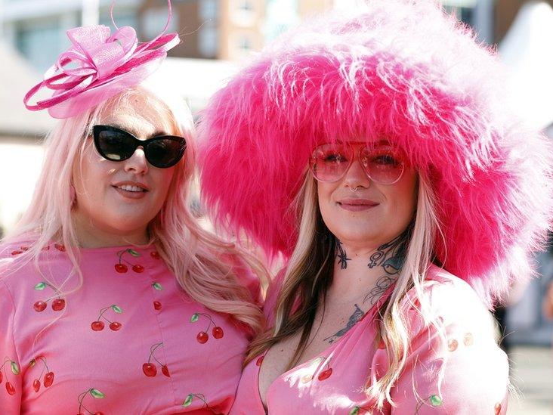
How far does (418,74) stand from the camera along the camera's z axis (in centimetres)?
222

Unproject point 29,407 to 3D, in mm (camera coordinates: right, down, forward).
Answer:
(-681, 551, 2429)

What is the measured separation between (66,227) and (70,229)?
0.01 metres

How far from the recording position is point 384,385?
2.18 meters

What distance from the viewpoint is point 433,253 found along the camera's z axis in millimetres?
2418

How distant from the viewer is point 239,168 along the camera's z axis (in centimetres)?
276

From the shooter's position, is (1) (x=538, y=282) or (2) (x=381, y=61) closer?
(2) (x=381, y=61)

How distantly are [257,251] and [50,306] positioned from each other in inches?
31.3

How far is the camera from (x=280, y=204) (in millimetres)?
2826

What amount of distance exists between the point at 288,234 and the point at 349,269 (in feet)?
1.20

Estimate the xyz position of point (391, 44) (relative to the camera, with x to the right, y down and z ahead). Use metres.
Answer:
(0.29, -0.42, 2.27)

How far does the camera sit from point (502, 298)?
2.61 metres

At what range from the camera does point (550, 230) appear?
2.51 metres

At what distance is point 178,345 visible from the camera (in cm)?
254

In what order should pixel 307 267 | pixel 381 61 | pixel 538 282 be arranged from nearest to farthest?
pixel 381 61
pixel 307 267
pixel 538 282

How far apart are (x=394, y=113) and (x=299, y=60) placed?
0.31 metres

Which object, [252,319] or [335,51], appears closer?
[335,51]

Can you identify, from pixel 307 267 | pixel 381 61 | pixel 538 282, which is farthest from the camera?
pixel 538 282

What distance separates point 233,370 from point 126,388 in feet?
1.08

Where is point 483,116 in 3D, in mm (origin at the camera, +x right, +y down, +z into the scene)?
(516, -228, 2238)

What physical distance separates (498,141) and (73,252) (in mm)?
1240

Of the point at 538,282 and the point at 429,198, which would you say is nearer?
the point at 429,198

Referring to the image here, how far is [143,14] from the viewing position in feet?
119
